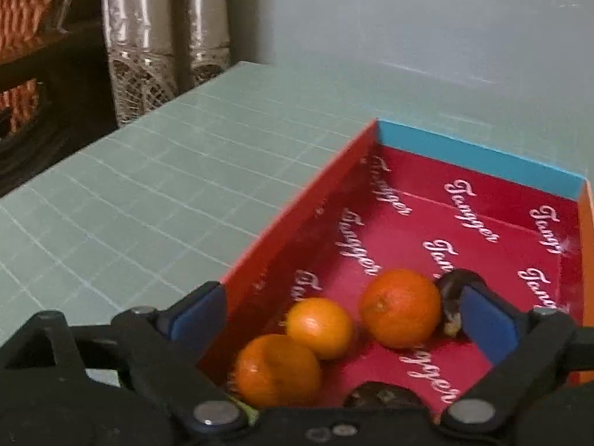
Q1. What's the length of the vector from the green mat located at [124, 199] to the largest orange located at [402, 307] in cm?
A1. 23.9 centimetres

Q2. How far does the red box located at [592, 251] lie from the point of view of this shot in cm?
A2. 21.5 centimetres

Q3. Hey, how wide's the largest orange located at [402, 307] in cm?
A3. 4.1 centimetres

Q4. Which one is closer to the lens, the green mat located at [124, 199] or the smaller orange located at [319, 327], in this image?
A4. the smaller orange

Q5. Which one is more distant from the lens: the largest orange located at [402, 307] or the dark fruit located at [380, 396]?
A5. the largest orange

